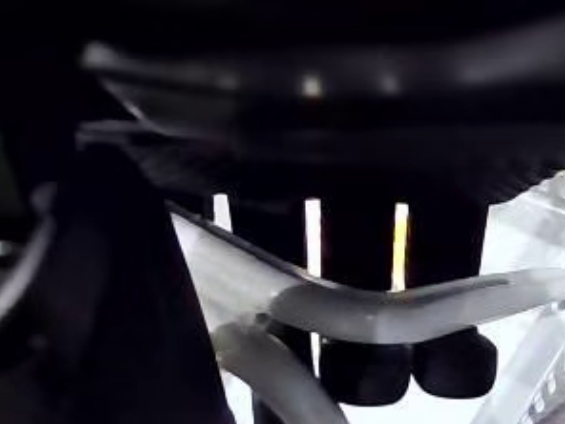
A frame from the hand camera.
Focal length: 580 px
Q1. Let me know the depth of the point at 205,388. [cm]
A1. I'd say 6.2 centimeters.

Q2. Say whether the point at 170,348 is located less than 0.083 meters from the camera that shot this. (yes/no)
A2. Yes

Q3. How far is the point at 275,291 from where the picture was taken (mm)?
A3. The camera is 90 millimeters from the point at 275,291.

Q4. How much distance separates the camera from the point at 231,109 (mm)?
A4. It's roughly 58 millimeters from the lens.

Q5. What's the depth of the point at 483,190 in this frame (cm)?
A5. 7.7 centimeters or so.

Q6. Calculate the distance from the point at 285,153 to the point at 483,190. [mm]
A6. My estimate is 30 millimeters.

